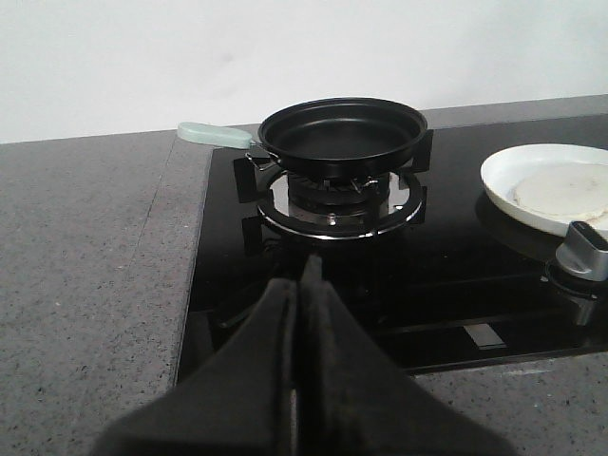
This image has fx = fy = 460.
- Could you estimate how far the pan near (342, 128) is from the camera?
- Depth: 52.8 centimeters.
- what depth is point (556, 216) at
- Maybe 42.9 centimeters.
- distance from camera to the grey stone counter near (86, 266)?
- Looks like 43.5 centimeters.
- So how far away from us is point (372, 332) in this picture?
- The depth is 33.8 centimeters.
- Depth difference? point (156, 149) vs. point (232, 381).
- That's about 60.4 centimeters.
